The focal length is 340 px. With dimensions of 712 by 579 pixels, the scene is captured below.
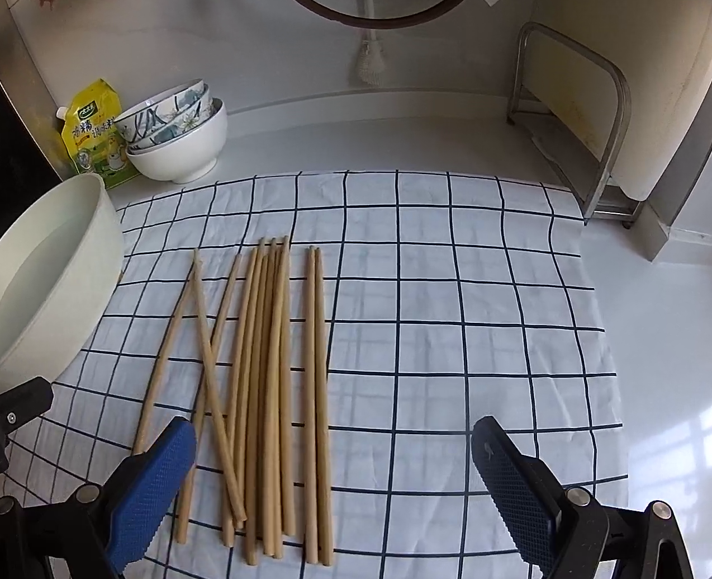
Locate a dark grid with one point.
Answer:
(444,343)

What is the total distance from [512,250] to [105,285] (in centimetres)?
37.3

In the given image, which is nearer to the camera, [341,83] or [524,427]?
[524,427]

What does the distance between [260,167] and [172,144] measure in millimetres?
111

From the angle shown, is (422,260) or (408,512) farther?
(422,260)

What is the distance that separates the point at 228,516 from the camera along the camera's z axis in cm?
16.6

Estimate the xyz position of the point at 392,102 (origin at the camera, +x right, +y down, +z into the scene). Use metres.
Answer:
(0.052, -0.255, 0.418)

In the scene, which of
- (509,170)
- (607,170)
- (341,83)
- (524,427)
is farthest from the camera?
(341,83)

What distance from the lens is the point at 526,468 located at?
0.240ft

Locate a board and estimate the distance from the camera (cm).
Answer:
[583,136], 27.1 cm

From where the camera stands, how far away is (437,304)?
0.824 feet

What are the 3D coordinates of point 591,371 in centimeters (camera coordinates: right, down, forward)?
(17.5, 5.4, 20.5)

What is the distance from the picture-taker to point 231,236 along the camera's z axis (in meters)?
0.313

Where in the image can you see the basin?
(36, 287)

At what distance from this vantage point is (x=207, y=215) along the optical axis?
326mm

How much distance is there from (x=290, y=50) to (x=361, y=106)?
12.5 cm

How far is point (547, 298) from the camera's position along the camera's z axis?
0.246 m

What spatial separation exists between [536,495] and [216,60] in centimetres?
51.6

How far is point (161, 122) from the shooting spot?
29.4 cm

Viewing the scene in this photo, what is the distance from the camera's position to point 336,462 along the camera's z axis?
0.190 m
